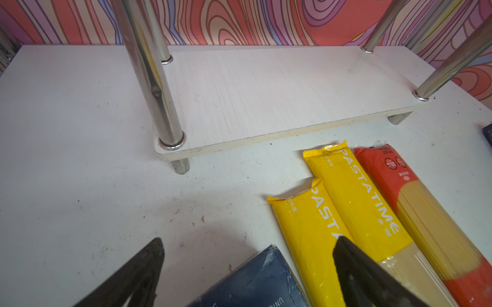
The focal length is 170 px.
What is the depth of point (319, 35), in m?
0.557
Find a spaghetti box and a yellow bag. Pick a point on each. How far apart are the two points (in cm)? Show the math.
Spaghetti box: at (262, 284), depth ~ 13.6 cm
Yellow bag: at (308, 218), depth ~ 21.8 cm
Gap in the image plane ~ 6.8 cm
Depth gap = 21.8 - 13.6 = 8.2 cm
Distance = sqrt(gap in the image plane**2 + depth gap**2) = sqrt(6.8**2 + 8.2**2) = 10.7 cm
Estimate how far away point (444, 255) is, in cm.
21.8
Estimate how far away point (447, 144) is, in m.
0.376
